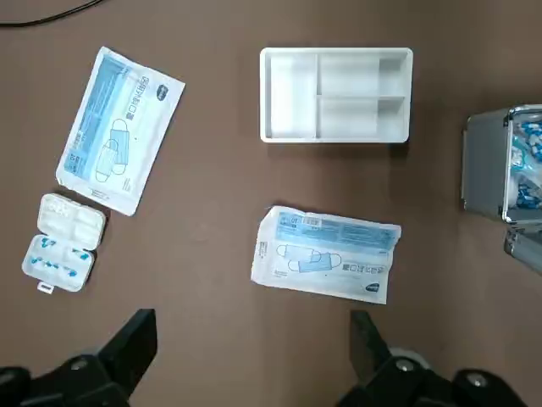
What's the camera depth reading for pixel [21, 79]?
approx. 548 millimetres
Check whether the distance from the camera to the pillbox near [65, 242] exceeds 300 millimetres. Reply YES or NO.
YES
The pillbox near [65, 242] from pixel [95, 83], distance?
approx. 279 millimetres
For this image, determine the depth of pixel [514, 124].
approx. 468 millimetres
